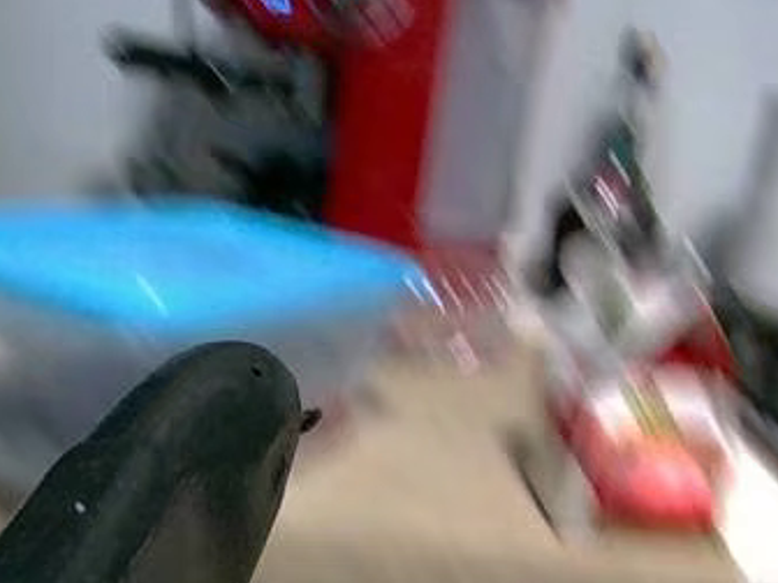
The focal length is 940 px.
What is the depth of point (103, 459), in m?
0.07
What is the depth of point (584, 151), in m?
0.87
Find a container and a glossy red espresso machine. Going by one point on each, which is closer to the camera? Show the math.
Container: at (52, 306), depth ≈ 26.4 cm
Glossy red espresso machine: at (422, 8), depth ≈ 61.7 cm
Compare the depths: 26.4 < 61.7
Closer to the camera: container
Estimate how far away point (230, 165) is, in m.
0.81
